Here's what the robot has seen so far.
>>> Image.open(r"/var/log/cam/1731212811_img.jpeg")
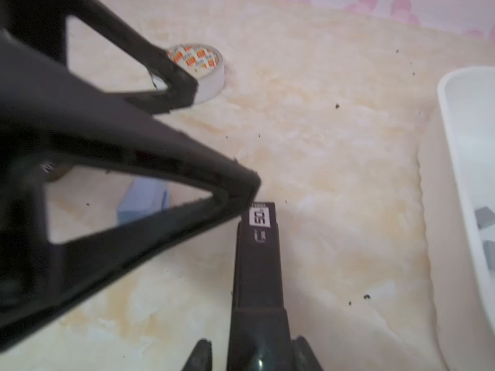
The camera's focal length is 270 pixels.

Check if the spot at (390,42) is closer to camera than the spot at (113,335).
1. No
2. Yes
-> 1
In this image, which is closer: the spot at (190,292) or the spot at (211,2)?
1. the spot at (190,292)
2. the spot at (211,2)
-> 1
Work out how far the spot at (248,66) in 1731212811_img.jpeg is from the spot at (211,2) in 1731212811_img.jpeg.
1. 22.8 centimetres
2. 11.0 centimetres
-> 1
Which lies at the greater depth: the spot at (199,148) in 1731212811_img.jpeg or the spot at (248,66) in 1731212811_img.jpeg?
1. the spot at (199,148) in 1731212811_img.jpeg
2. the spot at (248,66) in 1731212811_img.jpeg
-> 2
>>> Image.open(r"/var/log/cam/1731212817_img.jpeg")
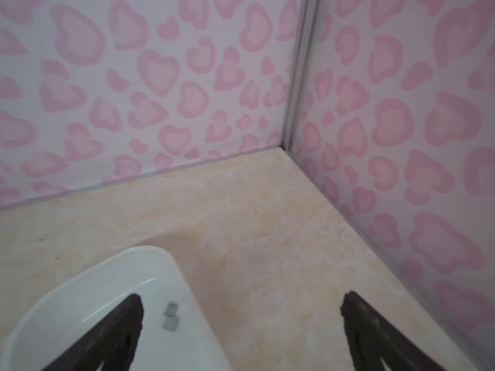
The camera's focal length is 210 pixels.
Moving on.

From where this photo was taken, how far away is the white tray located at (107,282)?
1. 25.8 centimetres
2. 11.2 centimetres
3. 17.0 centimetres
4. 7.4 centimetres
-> 1
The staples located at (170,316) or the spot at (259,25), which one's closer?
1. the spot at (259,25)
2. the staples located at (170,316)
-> 2
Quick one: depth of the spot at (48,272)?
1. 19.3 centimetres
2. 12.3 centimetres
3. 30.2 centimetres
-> 3
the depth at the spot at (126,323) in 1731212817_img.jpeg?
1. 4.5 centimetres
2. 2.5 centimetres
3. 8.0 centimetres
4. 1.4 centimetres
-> 3
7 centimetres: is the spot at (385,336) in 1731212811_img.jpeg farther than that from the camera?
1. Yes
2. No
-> 1
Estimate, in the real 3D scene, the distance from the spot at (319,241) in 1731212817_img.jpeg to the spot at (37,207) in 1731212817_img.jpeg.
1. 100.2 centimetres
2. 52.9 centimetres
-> 2
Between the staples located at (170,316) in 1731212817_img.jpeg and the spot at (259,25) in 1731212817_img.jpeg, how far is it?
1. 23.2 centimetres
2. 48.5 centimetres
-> 2
